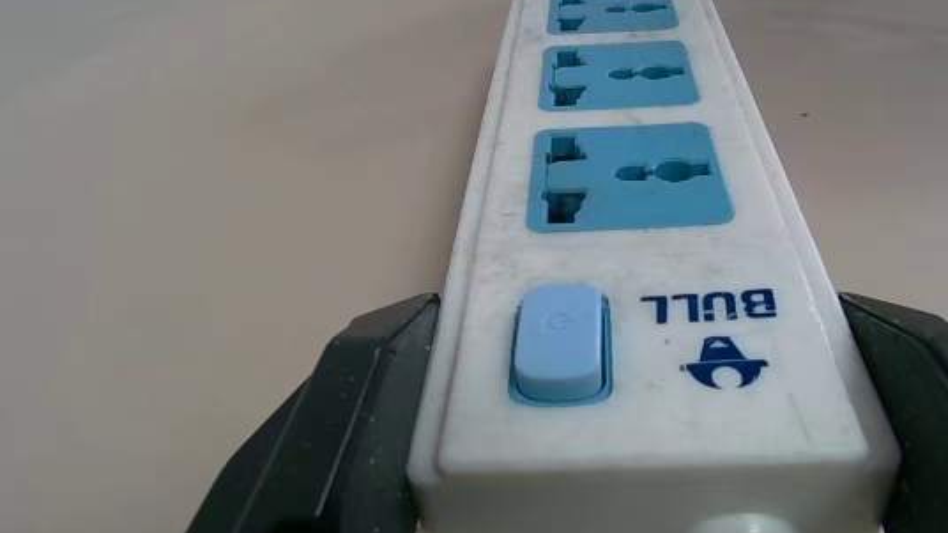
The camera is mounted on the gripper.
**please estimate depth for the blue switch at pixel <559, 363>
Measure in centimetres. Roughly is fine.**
8

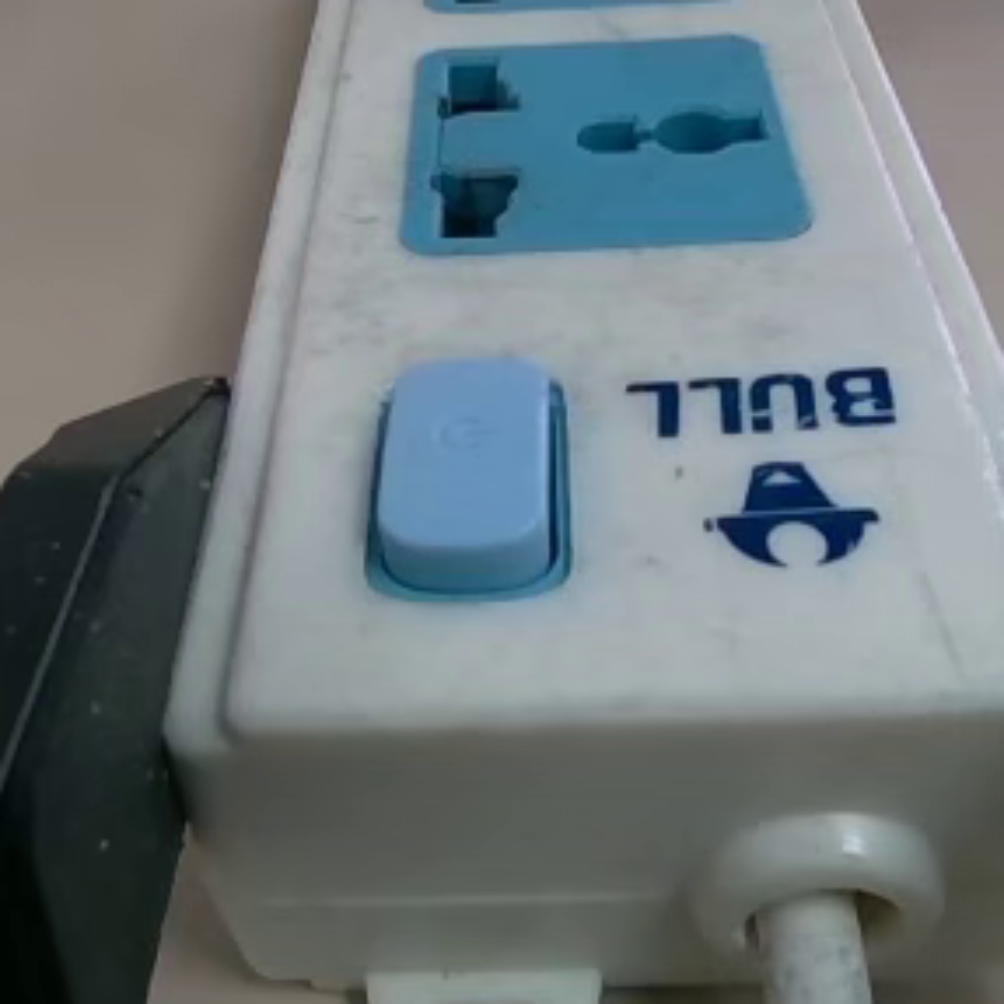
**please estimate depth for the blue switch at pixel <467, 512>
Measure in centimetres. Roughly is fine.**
8

